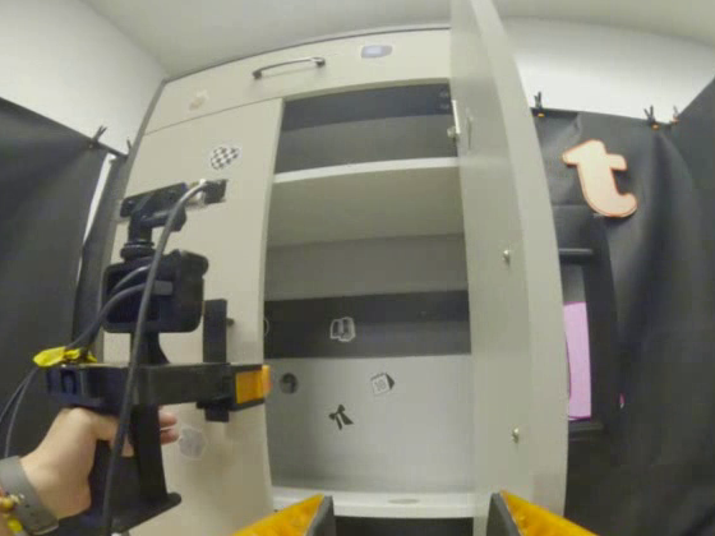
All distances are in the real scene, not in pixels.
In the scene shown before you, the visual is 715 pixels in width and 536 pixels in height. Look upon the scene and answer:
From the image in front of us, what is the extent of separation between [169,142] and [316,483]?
0.76 m

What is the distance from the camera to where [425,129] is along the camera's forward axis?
634 millimetres

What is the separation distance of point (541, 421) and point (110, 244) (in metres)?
0.63

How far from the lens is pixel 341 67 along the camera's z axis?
1.937ft

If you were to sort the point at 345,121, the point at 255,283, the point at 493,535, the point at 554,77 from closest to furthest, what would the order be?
1. the point at 493,535
2. the point at 255,283
3. the point at 345,121
4. the point at 554,77

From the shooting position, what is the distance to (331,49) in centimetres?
61.7

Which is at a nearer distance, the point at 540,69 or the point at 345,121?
the point at 345,121

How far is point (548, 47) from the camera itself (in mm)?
1165

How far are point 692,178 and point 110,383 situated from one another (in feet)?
4.42

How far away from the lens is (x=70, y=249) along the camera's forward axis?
1.21 meters

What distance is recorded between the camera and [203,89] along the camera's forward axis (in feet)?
2.13

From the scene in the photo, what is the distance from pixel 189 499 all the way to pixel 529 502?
0.46m

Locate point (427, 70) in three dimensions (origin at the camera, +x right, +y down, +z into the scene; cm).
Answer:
(9.1, -34.6, 55.0)

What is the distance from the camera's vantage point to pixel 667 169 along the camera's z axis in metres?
0.90

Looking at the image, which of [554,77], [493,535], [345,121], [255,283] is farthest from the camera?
[554,77]

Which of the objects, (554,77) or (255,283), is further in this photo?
(554,77)

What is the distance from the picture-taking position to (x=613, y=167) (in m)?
0.94

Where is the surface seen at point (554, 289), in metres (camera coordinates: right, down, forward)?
(0.080, 0.007, 0.153)

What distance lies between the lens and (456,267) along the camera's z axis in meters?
0.75

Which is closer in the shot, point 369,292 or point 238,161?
point 238,161

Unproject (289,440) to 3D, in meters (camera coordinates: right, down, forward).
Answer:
(-0.144, 0.378, 0.730)

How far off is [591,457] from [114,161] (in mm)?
1936

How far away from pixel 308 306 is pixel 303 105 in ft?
1.42
